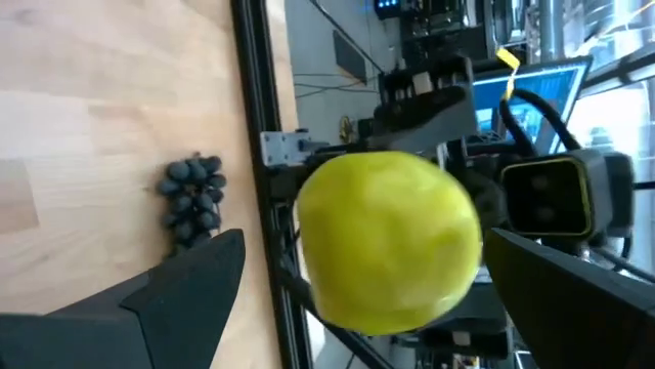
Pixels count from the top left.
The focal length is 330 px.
measured depth of the spot at pixel <182, 122>	366 mm
3D dist the spot at pixel <305, 18> to the spot at pixel <377, 241>	3336 mm
depth at the spot at pixel <433, 228>	107 mm
the spot at pixel <305, 18> range from camera	3039 mm
camera-nearest of the spot at pixel <377, 241> and the spot at pixel <160, 242>	The spot at pixel <377, 241>
the spot at pixel <345, 105> depth value	3953 mm
the spot at pixel <328, 215> z-depth	111 mm
